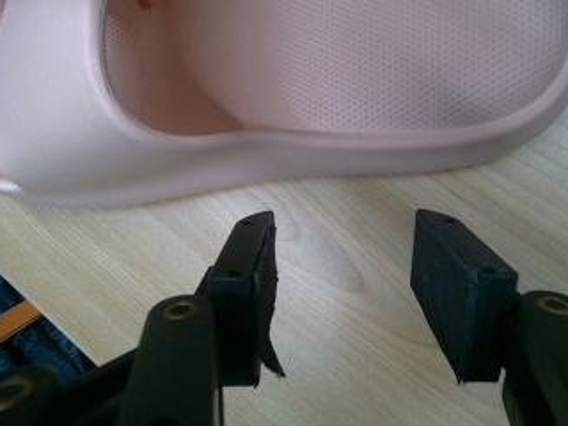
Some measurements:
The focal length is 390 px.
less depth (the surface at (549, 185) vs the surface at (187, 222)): The surface at (549, 185)
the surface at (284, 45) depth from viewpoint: 14.5 centimetres
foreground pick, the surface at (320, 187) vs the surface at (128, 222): The surface at (320, 187)
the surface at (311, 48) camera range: 14.1 centimetres
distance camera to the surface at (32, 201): 18.1 centimetres
